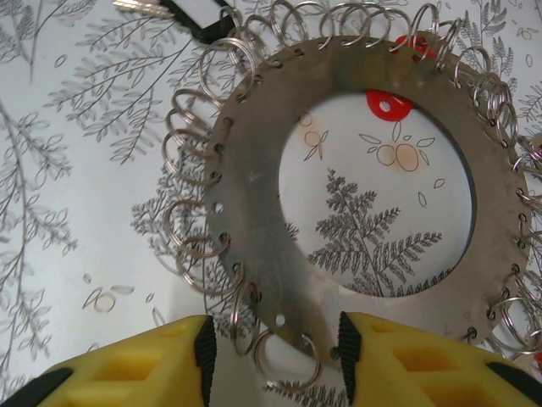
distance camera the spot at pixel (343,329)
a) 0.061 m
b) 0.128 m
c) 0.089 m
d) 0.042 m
c) 0.089 m
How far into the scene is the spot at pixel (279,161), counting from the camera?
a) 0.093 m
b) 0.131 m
b) 0.131 m
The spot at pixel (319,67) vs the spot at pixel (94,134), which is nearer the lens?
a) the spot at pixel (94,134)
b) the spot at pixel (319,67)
a) the spot at pixel (94,134)
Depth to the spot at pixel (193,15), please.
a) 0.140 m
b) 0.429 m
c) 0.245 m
a) 0.140 m
